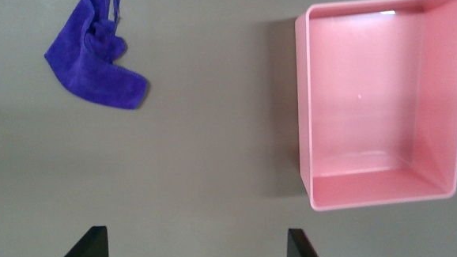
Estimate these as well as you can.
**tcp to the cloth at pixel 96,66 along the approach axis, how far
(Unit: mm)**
Roughly 359 mm ahead of the tips.

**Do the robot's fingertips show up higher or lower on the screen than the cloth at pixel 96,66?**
In the frame, the robot's fingertips appear lower than the cloth at pixel 96,66.

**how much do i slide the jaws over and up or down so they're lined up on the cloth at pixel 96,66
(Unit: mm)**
Approximately 192 mm left and 112 mm up.

